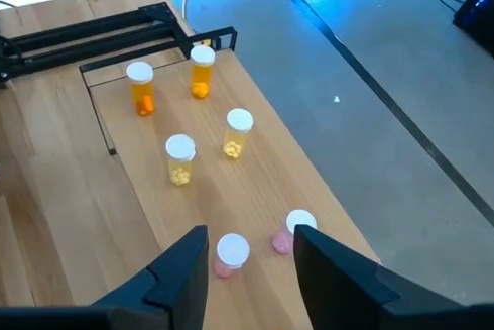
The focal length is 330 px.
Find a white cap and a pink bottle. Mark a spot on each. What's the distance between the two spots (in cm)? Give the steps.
White cap: pixel (233, 248), depth ≈ 26.0 cm
Pink bottle: pixel (300, 216), depth ≈ 28.2 cm
Difference in the image plane ≈ 6.3 cm
Depth difference = 28.2 − 26.0 = 2.2 cm
Straight-line distance = √(difference in the image plane² + depth difference²) = √(6.3² + 2.2²) = 6.7 cm
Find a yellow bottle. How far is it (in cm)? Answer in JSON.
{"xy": [139, 70], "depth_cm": 33.6}
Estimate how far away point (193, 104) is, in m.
0.401
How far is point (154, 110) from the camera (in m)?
0.389
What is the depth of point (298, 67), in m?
1.872
